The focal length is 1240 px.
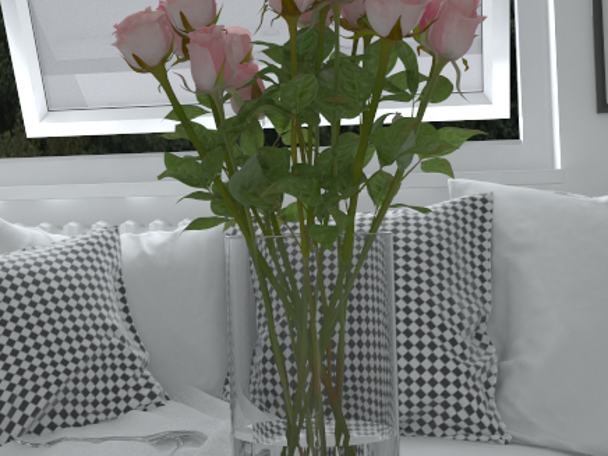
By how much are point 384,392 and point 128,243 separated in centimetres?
128

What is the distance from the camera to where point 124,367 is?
2.15 meters

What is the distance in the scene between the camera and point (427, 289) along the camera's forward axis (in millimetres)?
2208

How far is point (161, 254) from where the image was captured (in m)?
2.36

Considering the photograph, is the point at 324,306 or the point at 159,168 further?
the point at 159,168

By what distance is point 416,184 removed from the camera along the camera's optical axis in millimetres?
2656

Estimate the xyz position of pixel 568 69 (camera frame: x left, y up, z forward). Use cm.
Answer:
(-56, 34, 269)

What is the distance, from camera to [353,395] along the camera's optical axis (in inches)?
45.3

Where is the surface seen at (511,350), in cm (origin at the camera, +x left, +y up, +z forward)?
(-36, -21, 221)

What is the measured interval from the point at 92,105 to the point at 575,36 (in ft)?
4.31

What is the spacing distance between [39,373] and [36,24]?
143 cm

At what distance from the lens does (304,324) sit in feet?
3.75

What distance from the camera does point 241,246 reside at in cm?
117

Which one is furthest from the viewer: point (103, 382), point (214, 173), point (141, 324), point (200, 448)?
point (141, 324)

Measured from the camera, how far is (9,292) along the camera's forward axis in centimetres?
206

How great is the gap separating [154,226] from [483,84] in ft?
3.42

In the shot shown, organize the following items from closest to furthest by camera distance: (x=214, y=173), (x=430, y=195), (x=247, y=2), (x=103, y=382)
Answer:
(x=214, y=173), (x=103, y=382), (x=430, y=195), (x=247, y=2)

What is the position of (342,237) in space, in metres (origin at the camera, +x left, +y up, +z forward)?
(-0.03, -0.01, 1.15)

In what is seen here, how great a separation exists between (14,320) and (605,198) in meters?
1.11

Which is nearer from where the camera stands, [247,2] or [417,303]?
[417,303]

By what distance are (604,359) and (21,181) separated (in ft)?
4.86

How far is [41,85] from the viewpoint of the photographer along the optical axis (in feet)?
10.8
